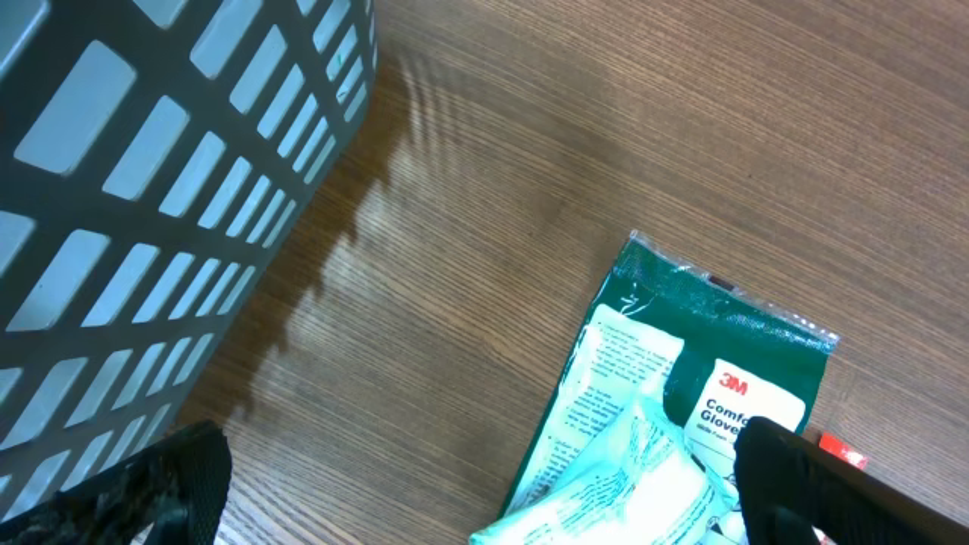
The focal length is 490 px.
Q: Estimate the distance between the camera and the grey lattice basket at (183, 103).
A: Roughly 12.0 cm from the viewpoint.
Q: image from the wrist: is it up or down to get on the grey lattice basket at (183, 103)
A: Shift up, then it points at the grey lattice basket at (183, 103).
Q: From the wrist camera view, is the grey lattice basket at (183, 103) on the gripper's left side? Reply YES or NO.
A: YES
